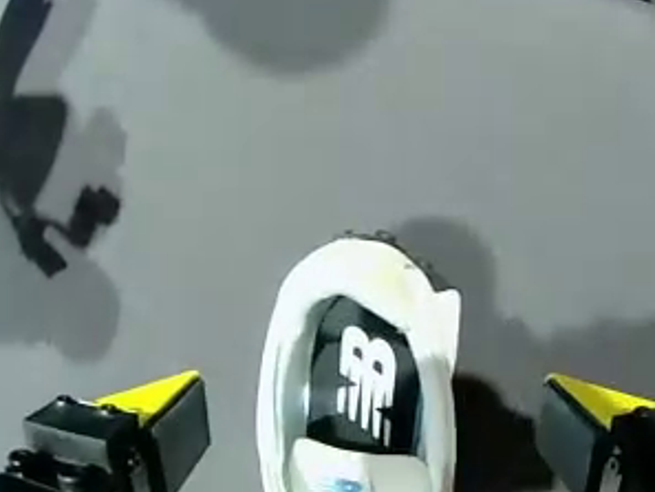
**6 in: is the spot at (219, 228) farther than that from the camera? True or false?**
true

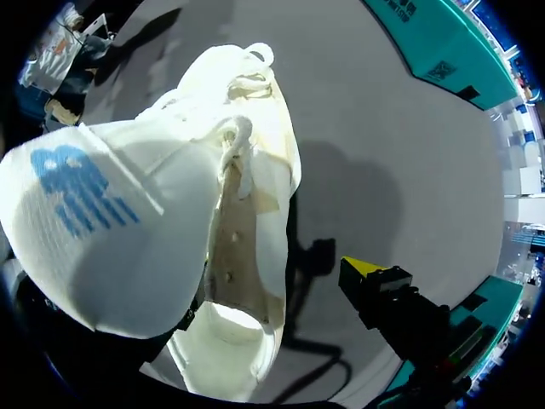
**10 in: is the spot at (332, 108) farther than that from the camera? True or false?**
false

